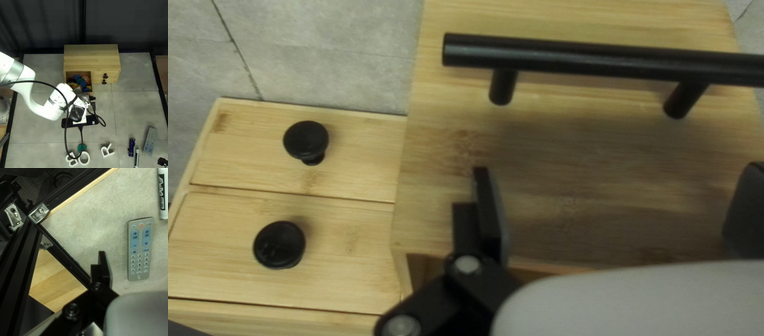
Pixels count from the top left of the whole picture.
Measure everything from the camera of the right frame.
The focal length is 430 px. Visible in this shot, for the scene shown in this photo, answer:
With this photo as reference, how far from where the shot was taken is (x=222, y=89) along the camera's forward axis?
0.332 meters

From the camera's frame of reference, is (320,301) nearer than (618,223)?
No

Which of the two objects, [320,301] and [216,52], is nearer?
[320,301]

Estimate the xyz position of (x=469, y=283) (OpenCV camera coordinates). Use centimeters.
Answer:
(0.1, 2.7, 10.2)

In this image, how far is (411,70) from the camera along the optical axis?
0.303m

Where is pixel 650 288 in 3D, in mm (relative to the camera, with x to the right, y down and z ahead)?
(34, 22, 79)

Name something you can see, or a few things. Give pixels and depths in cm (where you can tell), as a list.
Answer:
- big drawer (577, 143)
- black bar handle (612, 57): 16.4 cm

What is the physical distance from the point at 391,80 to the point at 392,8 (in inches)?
2.55

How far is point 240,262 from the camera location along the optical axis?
0.275 metres

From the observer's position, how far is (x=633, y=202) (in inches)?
6.72

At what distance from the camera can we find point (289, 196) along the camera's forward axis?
0.302m

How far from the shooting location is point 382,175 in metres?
0.319

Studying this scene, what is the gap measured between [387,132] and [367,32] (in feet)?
0.290

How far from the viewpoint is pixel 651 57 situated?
0.540ft

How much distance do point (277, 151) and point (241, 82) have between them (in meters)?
0.060

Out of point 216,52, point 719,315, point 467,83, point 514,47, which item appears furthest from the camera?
point 216,52

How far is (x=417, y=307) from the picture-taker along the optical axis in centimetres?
10.3

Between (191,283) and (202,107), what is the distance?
15.9cm
